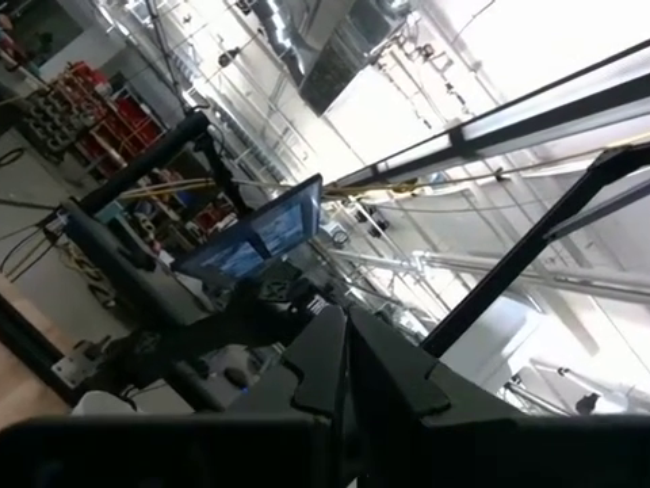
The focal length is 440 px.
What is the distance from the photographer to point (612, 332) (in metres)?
3.356

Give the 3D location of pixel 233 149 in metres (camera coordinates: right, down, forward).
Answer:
(-1.015, -1.037, 4.813)

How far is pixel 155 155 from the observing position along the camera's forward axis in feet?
3.606

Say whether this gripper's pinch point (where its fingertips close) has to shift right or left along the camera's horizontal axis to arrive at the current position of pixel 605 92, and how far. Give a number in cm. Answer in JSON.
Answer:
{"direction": "right", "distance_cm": 89.4}

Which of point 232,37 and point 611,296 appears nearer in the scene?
point 611,296

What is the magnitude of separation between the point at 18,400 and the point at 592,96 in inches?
68.43

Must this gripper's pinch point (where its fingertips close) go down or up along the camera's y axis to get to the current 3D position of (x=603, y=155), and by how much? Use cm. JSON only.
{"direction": "up", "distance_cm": 19.1}

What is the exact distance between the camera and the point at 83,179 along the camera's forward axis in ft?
14.728

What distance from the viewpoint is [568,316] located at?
3.613 metres

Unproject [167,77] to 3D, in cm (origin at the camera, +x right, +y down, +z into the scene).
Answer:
(-163.7, -171.6, 446.6)

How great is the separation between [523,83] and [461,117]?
563 millimetres

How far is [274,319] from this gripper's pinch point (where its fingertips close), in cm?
50.9

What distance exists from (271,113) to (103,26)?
1.831 m

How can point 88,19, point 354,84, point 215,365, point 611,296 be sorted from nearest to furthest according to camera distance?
point 215,365
point 611,296
point 354,84
point 88,19

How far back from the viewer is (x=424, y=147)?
253.3 centimetres

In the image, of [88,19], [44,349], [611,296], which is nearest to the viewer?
[44,349]

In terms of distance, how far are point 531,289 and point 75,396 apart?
146.56 inches

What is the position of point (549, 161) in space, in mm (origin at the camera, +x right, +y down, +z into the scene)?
(1295, -474, 2591)

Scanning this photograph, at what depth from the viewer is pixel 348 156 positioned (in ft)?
15.017

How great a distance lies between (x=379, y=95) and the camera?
344.0cm

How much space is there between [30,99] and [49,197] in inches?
35.70

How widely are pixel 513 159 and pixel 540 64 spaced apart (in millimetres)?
782

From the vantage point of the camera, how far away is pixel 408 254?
14.716ft

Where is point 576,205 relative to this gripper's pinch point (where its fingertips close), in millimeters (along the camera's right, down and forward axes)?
(444, -89, 693)

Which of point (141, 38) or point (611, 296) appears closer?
point (611, 296)

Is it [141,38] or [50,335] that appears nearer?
[50,335]

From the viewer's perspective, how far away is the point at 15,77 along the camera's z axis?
12.330 ft
